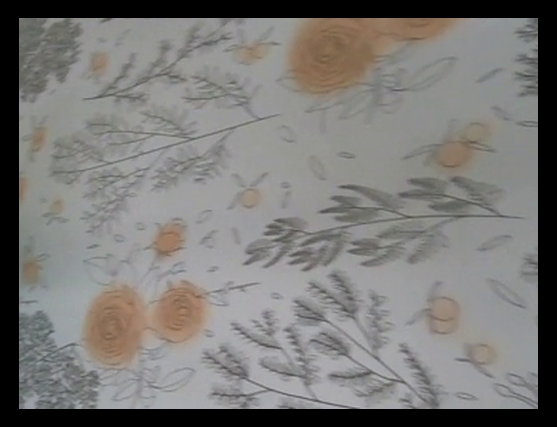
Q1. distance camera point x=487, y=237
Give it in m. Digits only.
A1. 0.214

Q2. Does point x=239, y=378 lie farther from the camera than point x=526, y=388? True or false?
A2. true

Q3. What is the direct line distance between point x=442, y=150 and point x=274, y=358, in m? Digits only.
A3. 0.108

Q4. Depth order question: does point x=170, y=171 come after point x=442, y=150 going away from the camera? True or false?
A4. true

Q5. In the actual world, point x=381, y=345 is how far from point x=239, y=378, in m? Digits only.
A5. 0.064

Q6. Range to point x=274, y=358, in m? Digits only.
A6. 0.236

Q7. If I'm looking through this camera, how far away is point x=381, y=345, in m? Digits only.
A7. 0.219

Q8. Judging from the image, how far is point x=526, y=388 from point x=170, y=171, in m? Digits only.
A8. 0.187

